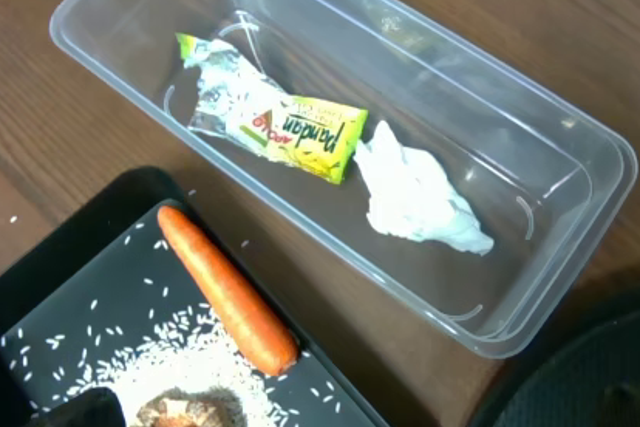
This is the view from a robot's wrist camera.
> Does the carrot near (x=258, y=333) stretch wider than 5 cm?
No.
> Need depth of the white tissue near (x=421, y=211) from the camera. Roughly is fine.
32 cm.
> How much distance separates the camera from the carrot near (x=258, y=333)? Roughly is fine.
31 cm.
